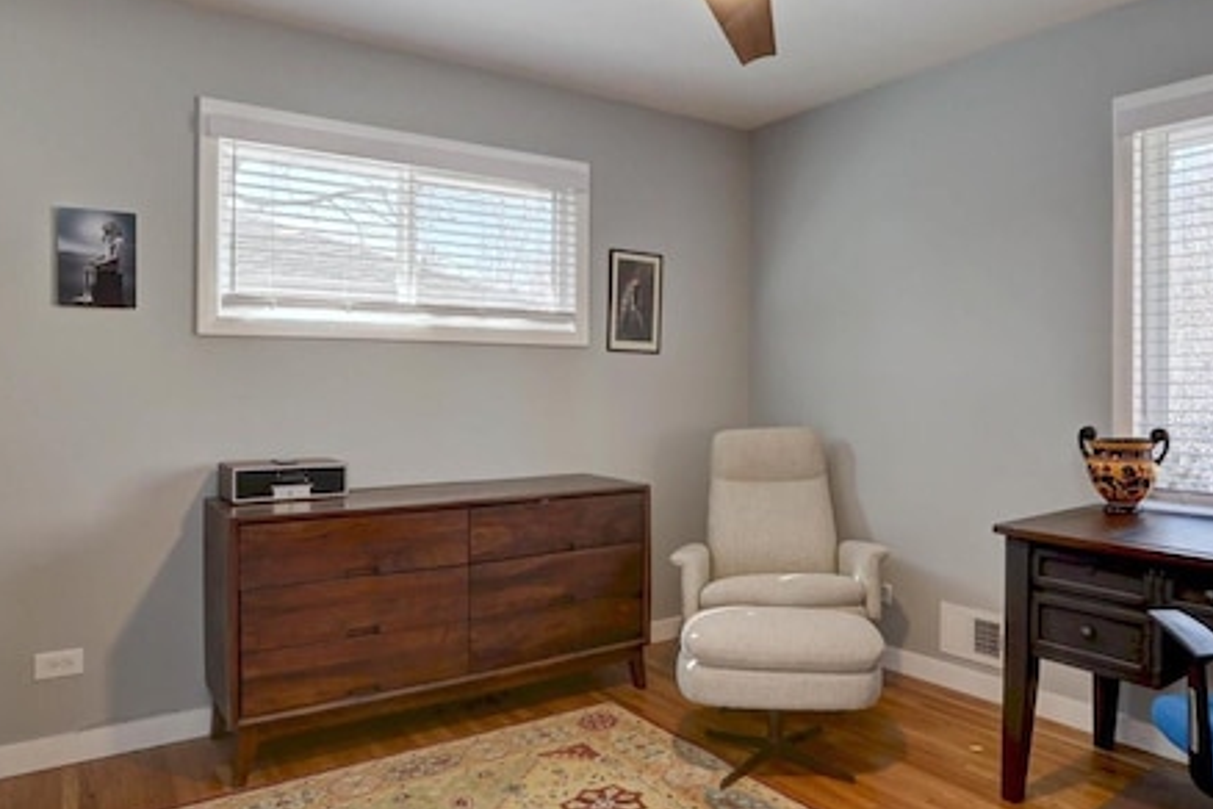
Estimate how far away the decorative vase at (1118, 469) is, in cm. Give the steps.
Edges: (1077, 445), (1170, 445)
Physical span ≈ 29.7 cm
Span in the image = 1170 - 1077 = 93 px
Focal length ≈ 870 px
Distance from the camera = focal length · physical span / span in the image = 870 · 29.7 / 93 = 277.8 cm
